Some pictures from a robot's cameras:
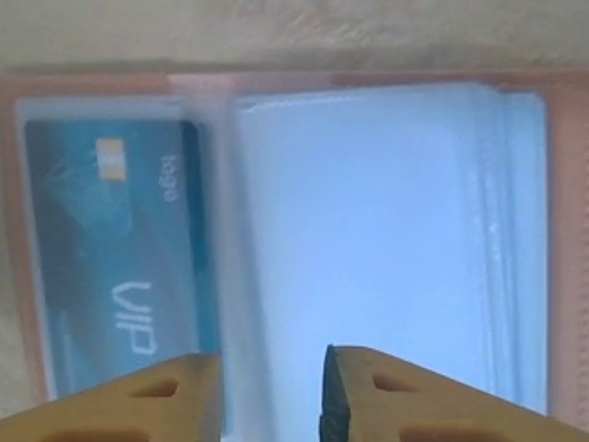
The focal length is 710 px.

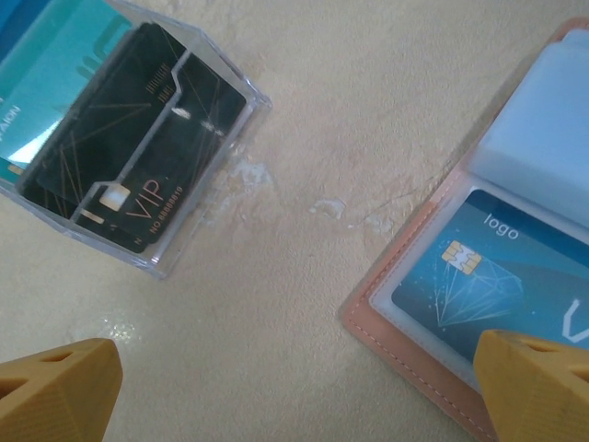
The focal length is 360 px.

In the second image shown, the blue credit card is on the right.
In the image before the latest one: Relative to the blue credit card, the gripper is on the right.
